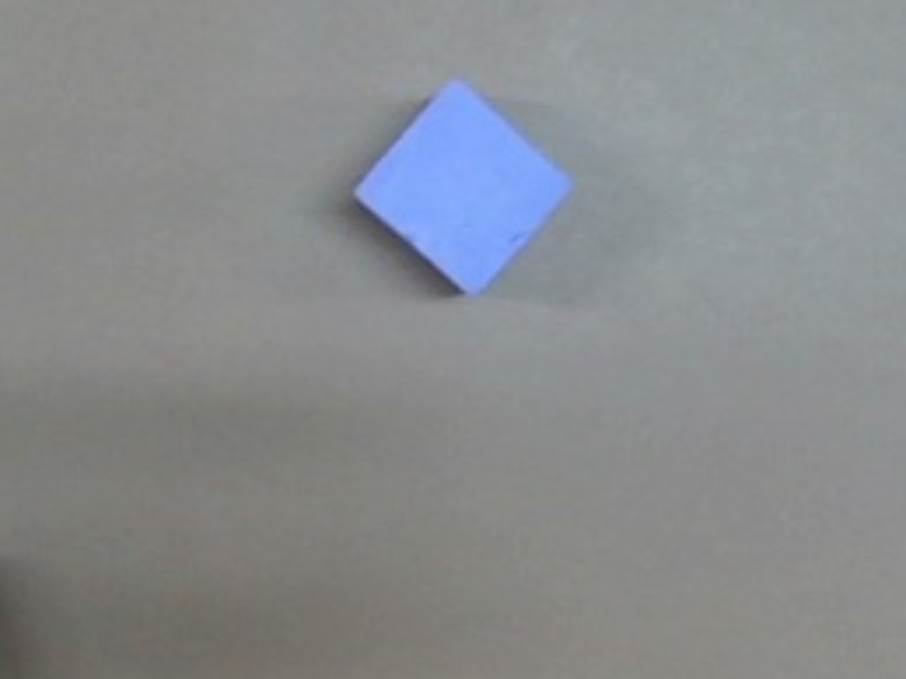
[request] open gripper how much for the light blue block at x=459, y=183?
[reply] 61 mm.
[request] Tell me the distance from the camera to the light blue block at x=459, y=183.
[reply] 514 mm.
